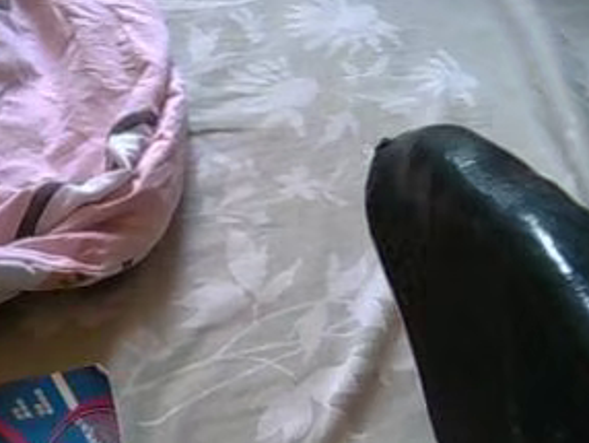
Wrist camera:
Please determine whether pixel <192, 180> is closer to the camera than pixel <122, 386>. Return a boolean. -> false
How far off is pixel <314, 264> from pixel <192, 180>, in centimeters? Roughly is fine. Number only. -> 10
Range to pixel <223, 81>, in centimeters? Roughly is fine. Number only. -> 61
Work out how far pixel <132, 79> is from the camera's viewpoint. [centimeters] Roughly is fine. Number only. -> 54
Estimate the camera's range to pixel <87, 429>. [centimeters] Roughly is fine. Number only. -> 39
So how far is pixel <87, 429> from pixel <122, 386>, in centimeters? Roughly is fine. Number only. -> 4
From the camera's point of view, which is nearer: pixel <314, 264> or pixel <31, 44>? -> pixel <314, 264>
